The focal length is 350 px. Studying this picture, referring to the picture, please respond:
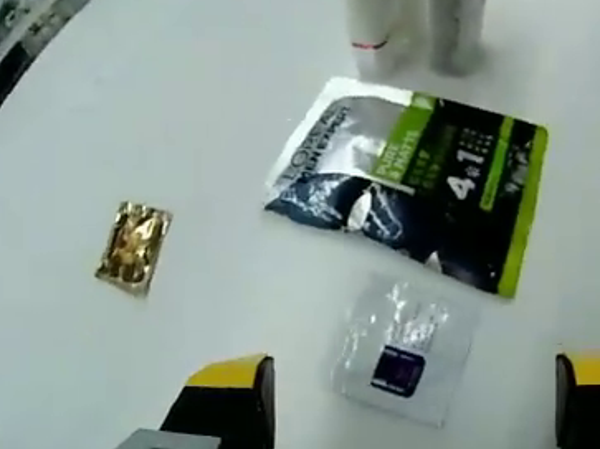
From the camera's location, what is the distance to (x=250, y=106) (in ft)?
0.859

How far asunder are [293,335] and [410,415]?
7.2 cm

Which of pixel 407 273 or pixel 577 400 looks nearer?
pixel 577 400

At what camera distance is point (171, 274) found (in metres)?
0.218

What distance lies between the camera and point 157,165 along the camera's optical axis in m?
0.265

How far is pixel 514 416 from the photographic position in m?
0.127

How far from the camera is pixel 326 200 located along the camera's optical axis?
0.201 metres

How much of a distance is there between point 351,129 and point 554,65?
0.579 ft

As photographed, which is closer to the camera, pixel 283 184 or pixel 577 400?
pixel 577 400

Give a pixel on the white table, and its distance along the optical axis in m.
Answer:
(139, 85), 0.336 m

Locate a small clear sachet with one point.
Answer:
(402, 349)

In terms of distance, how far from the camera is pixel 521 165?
175mm

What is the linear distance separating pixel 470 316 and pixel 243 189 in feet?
0.514

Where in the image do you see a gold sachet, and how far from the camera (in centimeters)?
[134,246], 23.8 centimeters

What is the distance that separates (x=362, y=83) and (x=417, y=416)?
21.8cm

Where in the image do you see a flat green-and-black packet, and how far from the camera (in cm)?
[415, 185], 18.8 cm

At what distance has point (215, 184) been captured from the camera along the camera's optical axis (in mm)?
237

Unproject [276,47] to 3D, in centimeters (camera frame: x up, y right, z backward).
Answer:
(15.8, -3.0, -29.0)

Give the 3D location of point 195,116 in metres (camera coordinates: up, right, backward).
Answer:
(0.087, -0.092, -0.277)

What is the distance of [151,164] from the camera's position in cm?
26.9

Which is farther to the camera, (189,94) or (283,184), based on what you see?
(189,94)
